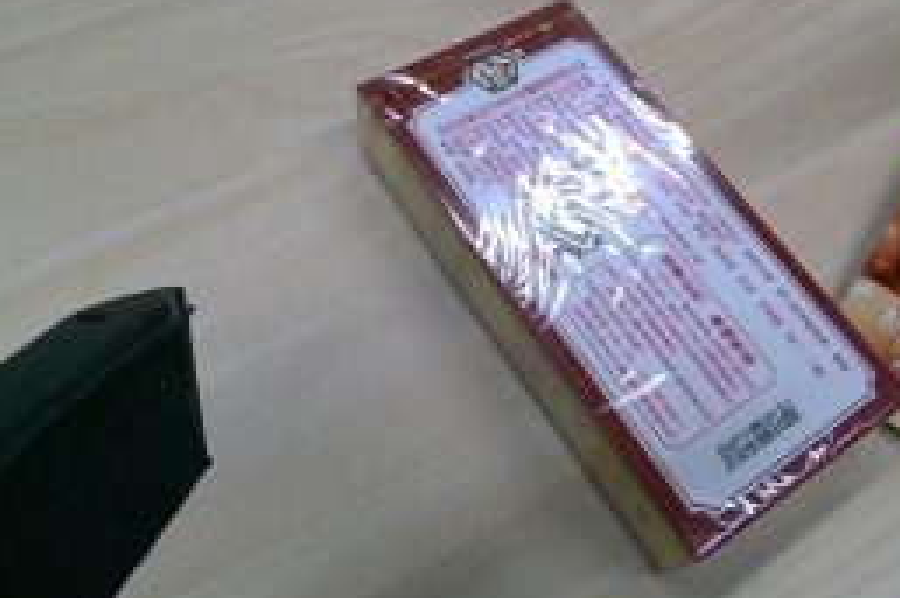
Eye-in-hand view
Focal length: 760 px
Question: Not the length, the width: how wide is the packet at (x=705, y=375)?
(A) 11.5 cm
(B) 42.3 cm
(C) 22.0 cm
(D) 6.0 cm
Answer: (D) 6.0 cm

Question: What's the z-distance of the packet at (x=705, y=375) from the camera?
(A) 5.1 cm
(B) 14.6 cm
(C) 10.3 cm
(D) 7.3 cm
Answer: (B) 14.6 cm

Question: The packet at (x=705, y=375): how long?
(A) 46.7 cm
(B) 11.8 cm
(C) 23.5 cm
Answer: (B) 11.8 cm

